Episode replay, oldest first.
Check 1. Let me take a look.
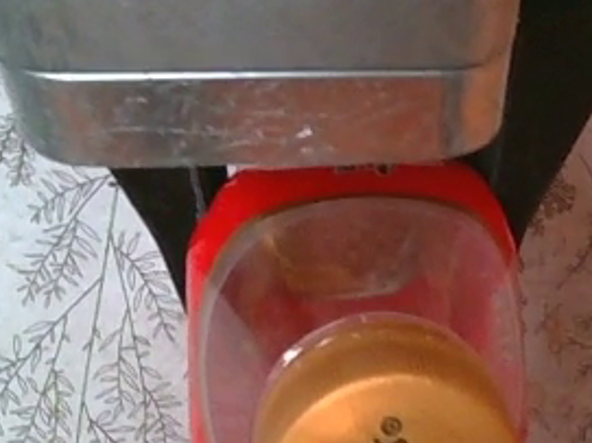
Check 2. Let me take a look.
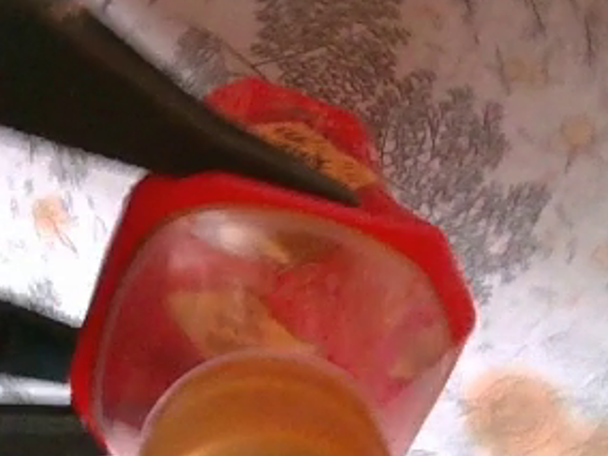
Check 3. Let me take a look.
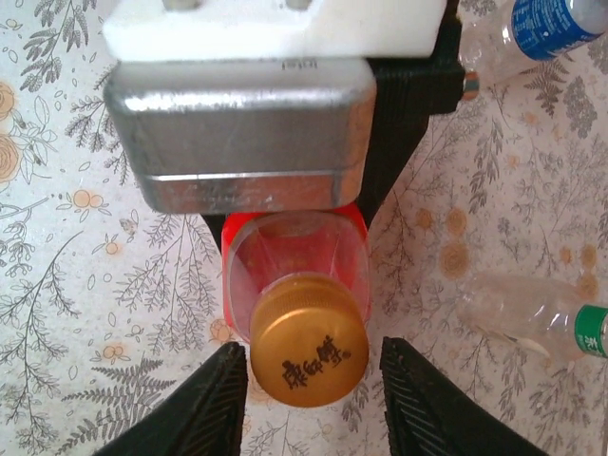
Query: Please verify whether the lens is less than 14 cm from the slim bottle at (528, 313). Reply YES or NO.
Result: NO
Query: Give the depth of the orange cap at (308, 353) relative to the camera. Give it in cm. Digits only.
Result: 8.8
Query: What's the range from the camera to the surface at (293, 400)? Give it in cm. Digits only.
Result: 9.0
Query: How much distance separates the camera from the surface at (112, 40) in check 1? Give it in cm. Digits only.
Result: 6.5
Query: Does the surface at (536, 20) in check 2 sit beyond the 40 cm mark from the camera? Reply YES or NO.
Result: NO
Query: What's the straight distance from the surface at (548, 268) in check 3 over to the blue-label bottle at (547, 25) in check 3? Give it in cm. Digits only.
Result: 26.2
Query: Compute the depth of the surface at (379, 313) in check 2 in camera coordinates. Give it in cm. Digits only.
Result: 13.0
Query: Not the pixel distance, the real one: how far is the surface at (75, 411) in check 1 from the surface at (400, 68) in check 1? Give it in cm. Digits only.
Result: 25.8
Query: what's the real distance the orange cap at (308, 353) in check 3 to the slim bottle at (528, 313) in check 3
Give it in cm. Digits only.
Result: 28.7
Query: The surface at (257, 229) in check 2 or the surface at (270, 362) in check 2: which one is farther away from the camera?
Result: surface at (257, 229) in check 2
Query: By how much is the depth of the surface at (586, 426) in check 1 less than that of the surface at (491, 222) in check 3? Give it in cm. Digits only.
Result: 6.1
